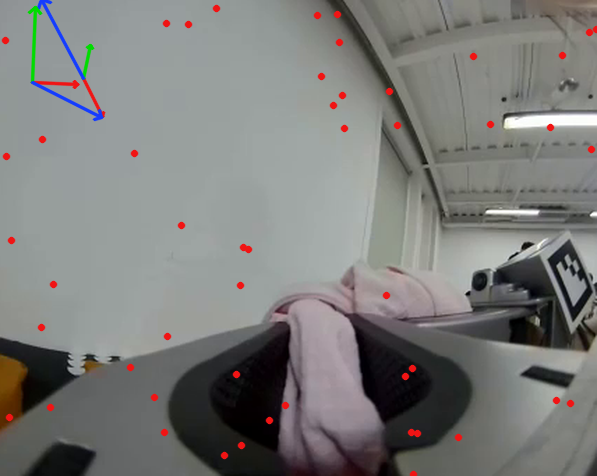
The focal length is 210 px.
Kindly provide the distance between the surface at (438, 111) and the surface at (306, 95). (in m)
Close to 2.001 m.
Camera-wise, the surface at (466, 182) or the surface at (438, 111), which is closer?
That's the surface at (438, 111).
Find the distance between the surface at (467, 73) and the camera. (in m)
The camera is 1.275 m from the surface at (467, 73).
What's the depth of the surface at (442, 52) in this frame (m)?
1.058 m or so.
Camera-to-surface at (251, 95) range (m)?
Looks like 0.664 m.
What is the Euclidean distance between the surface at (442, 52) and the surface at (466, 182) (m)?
2.947 m or so.
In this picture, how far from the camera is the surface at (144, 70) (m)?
Maybe 0.397 m.
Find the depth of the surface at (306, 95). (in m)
Somewhere near 0.871 m.
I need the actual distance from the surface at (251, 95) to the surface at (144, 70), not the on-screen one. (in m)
It's about 0.376 m.
